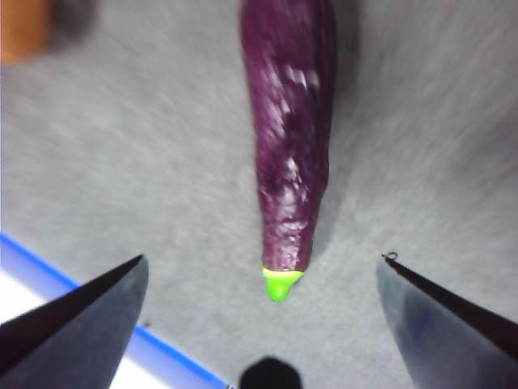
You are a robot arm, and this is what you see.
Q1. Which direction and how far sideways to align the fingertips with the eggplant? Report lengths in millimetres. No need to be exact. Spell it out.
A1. nine millimetres right

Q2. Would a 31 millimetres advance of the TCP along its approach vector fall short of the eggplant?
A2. yes

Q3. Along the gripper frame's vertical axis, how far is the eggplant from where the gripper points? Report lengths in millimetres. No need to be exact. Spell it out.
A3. seventy-eight millimetres up

